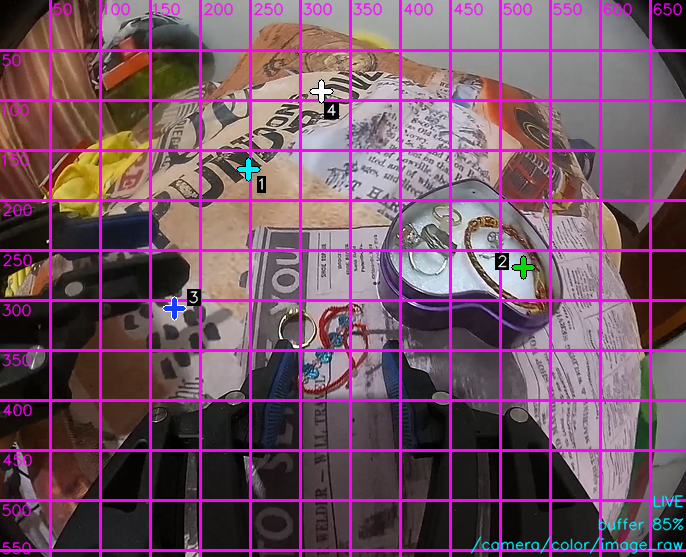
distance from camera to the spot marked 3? 120 mm
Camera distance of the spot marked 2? 123 mm
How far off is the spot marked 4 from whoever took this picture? 214 mm
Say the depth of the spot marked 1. 163 mm
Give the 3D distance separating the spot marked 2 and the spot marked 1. 184 mm
